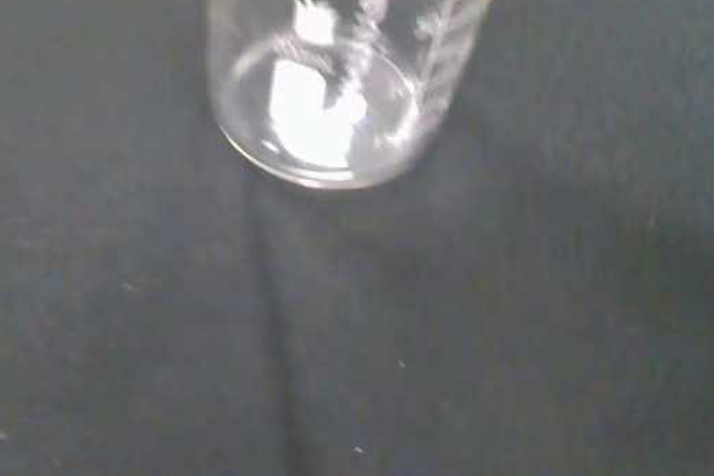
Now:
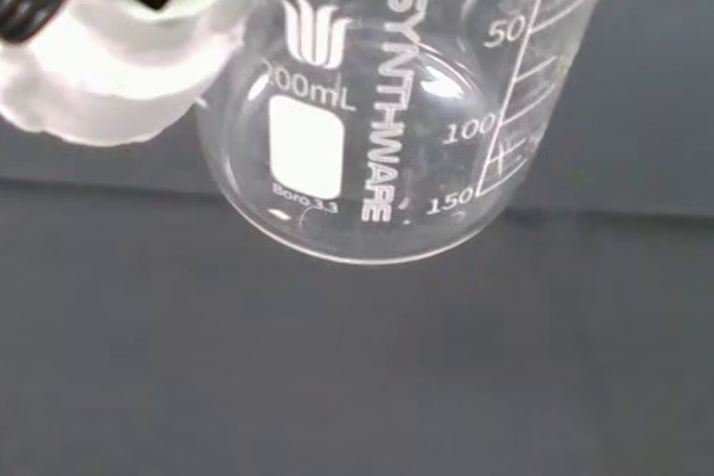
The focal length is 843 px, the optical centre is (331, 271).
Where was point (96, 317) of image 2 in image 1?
out of view
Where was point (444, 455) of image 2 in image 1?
out of view
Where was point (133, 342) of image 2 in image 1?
out of view
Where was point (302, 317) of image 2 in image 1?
out of view
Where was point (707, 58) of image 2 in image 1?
out of view
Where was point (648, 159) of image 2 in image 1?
out of view
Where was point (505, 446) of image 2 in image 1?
[54, 2]
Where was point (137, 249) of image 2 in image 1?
out of view
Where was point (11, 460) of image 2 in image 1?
out of view
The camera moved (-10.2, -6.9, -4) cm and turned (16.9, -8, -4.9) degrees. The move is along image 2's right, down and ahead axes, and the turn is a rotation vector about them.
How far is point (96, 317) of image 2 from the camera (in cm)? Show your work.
In image 1: out of view, so can't triangulate
Estimated depth ≈ 32.6 cm
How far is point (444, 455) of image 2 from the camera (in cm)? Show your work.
In image 1: out of view, so can't triangulate
Estimated depth ≈ 29.6 cm
